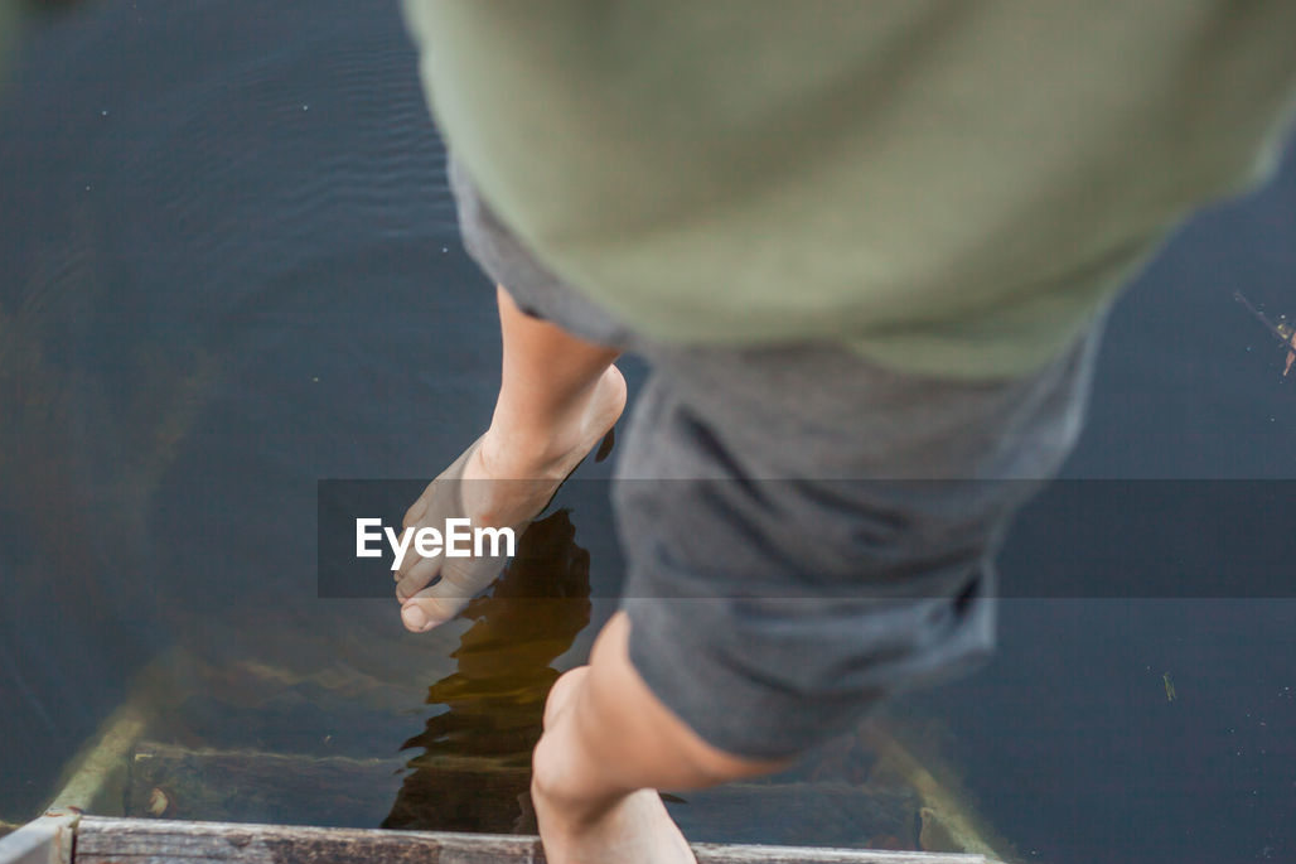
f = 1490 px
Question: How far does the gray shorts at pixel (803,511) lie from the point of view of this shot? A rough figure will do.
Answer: 627mm

